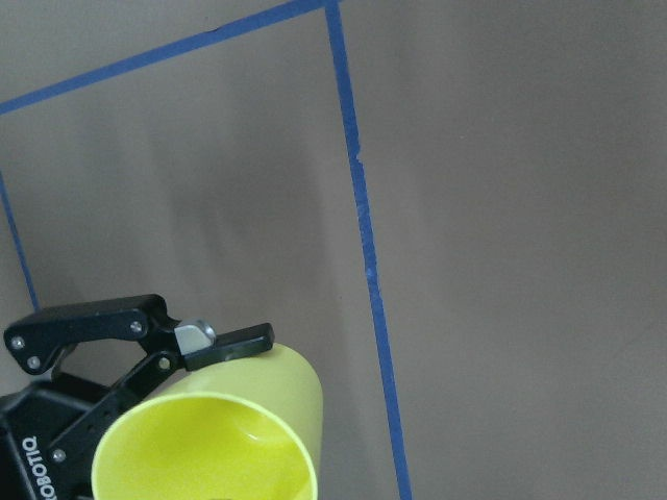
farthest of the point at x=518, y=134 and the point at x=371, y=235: the point at x=371, y=235
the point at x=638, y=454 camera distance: 0.29 metres
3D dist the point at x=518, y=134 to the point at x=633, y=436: 0.20 metres
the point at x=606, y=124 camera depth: 0.26 metres
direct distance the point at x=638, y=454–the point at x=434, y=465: 0.13 metres
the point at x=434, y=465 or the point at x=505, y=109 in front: the point at x=505, y=109
